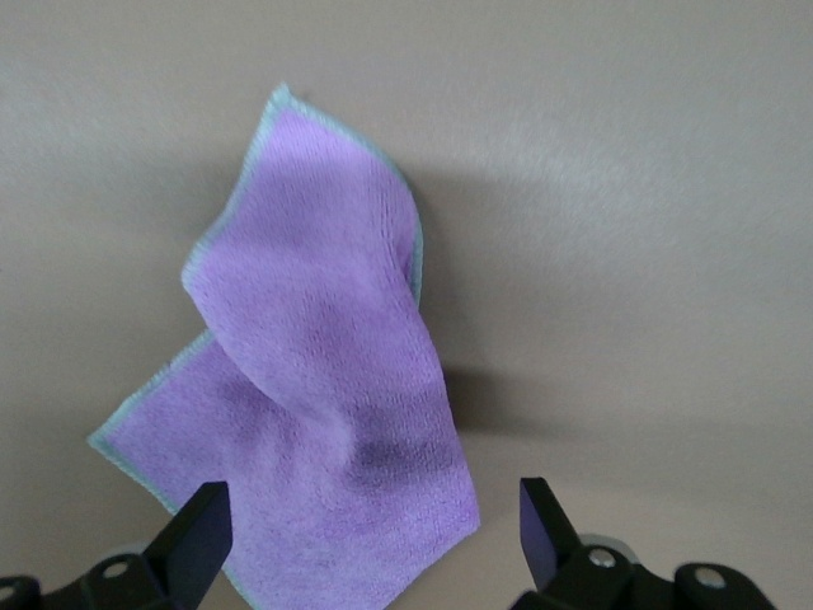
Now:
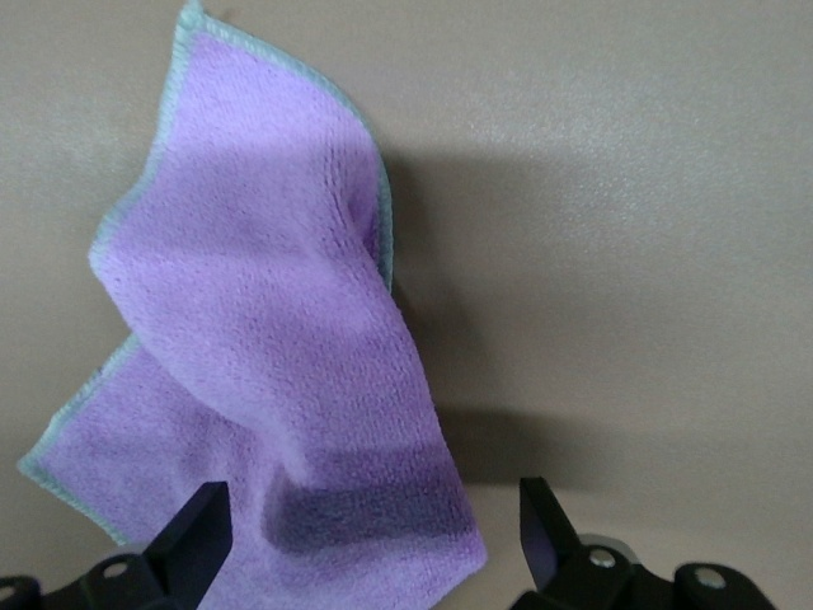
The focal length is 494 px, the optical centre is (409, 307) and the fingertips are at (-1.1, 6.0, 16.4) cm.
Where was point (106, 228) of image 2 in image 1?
[197, 252]
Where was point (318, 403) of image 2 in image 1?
[367, 397]
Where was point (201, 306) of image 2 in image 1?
[273, 319]
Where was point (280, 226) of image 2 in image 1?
[338, 261]
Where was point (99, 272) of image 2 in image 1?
[190, 287]
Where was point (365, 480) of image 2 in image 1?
[399, 456]
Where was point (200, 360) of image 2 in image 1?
[272, 361]
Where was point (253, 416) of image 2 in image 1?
[311, 405]
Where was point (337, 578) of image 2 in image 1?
[367, 533]
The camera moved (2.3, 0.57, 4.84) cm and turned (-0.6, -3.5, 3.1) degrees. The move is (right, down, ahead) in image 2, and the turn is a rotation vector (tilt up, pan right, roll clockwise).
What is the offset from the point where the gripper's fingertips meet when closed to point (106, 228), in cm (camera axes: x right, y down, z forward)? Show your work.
In image 1: (197, 252)
Lens distortion: small
Without the rotation = (197, 252) rotated by (0.6, 3.5, -3.1) degrees = (229, 259)
Shift in x = 229 - 106 = 123 px
Pixels from centre = 229 - 409 = -180 px
Depth = (focal length · move right - pixels from centre · move ahead) / shift = (494 · 2.3 - (-180) · 4.84) / 123 = (1136.2 - (-871.2)) / 123 = 2007.4 / 123 = 16.3 cm
Right of the camera = (x - centre x) · depth / focal length = (106 - 409) · 16.3 / 494 = -10.0 cm
Down from the camera = (y - centre y) · depth / focal length = (228 - 307) · 16.3 / 494 = -2.6 cm
From the fingertips = (right, down, depth) - fingertips = (-10.0, -2.6, 16.3) - (-1.1, 6.0, 16.4) = (-8.9, -8.6, -0.1) cm
Would the fingertips close on that exact spot? no
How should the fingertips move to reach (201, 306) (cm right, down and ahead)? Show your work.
In image 1: (273, 319)
Lens distortion: small
Without the rotation = (273, 319) rotated by (0.6, 3.5, -3.1) degrees = (306, 320)
Shift in x = 306 - 201 = 105 px
Pixels from centre = 306 - 409 = -103 px
Depth = (focal length · move right - pixels from centre · move ahead) / shift = (494 · 2.3 - (-103) · 4.84) / 105 = (1136.2 - (-498.52)) / 105 = 1634.72 / 105 = 15.6 cm
Right of the camera = (x - centre x) · depth / focal length = (201 - 409) · 15.6 / 494 = -6.6 cm
Down from the camera = (y - centre y) · depth / focal length = (306 - 307) · 15.6 / 494 = 0.0 cm
From the fingertips = (right, down, depth) - fingertips = (-6.6, 0.0, 15.6) - (-1.1, 6.0, 16.4) = (-5.5, -6.0, -0.8) cm
Would the fingertips close on that exact spot? no
